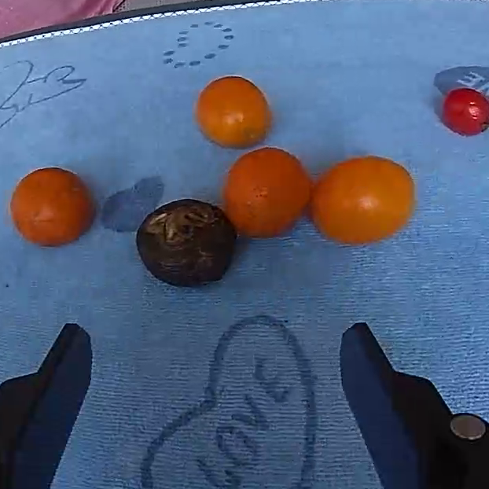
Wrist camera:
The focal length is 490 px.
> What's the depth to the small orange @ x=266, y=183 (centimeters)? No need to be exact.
Roughly 19cm.
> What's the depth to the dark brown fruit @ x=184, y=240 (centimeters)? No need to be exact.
Roughly 19cm.
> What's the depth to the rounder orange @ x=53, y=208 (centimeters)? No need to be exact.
Roughly 21cm.
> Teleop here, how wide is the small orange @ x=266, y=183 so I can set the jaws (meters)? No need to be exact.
0.04m or so.
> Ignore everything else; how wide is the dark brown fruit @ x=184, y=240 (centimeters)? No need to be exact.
I'd estimate 4cm.
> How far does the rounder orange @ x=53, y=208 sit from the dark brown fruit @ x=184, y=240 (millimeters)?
Best guess: 65mm.
